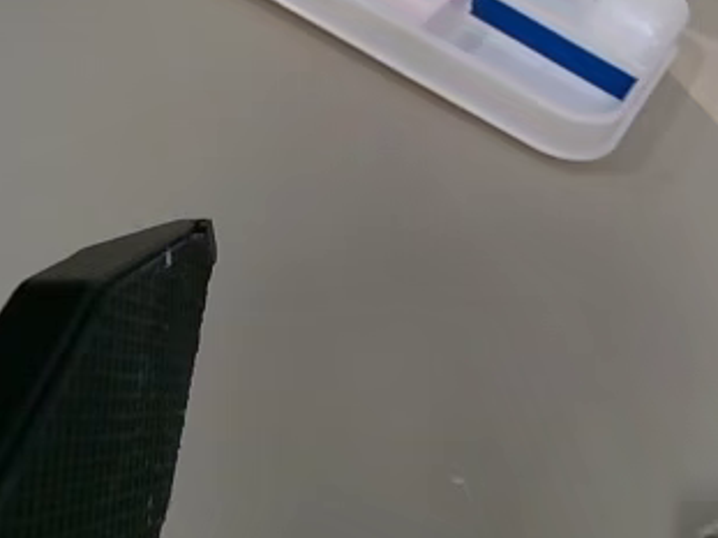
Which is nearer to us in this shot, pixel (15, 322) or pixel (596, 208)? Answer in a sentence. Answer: Between pixel (15, 322) and pixel (596, 208), the one closer to the camera is pixel (15, 322).
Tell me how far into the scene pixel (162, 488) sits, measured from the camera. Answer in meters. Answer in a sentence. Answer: The distance from the camera to pixel (162, 488) is 0.090 metres.
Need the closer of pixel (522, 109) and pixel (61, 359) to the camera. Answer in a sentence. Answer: When pixel (522, 109) and pixel (61, 359) are compared by distance to the camera, the closer is pixel (61, 359).
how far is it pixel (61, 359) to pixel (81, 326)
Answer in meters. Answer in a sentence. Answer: As the crow flies, pixel (61, 359) to pixel (81, 326) is 0.004 metres.
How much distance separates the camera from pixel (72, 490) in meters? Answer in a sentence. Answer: Along the camera's viewing axis, pixel (72, 490) is 0.071 metres out.
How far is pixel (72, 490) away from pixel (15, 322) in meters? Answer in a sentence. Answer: The real-world distance between pixel (72, 490) and pixel (15, 322) is approximately 0.014 metres.
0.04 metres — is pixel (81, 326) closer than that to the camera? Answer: no
